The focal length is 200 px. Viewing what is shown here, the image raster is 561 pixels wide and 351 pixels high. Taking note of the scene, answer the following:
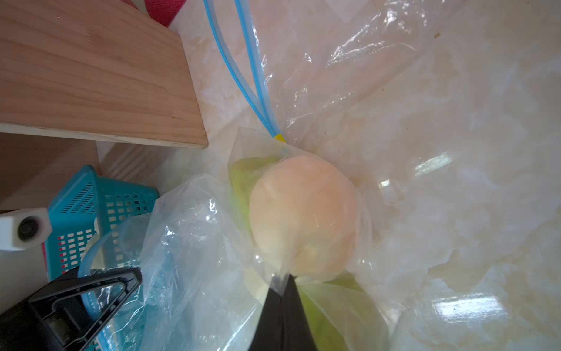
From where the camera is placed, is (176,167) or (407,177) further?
(176,167)

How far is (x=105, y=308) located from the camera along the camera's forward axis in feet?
0.660

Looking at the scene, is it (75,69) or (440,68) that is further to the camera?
(75,69)

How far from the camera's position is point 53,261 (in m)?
0.398

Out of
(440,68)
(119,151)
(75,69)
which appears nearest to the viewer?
(440,68)

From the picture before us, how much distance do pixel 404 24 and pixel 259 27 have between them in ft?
0.561

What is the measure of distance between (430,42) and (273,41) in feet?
0.554

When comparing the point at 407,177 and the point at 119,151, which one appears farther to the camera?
the point at 119,151

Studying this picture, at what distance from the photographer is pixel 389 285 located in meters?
0.200

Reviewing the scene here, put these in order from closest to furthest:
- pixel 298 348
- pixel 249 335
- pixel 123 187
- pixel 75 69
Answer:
pixel 298 348 → pixel 75 69 → pixel 249 335 → pixel 123 187

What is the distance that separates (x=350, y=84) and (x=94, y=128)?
26.4 centimetres

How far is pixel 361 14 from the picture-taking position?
8.09 inches

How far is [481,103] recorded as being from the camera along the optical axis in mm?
164

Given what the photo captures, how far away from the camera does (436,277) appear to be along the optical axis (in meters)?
0.182

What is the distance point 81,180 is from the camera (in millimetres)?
320

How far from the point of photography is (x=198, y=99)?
328 mm

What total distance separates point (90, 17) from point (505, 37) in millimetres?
410

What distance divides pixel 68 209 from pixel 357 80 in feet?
1.811

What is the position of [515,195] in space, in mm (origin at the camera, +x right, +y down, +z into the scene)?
(180, 14, 157)

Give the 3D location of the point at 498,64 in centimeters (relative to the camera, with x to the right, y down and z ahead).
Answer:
(17.1, -8.1, 15.9)

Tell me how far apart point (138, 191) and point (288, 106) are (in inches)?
11.38

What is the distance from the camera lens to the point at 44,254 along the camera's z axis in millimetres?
431

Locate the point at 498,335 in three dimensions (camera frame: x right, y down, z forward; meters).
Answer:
(0.173, 0.118, 0.164)
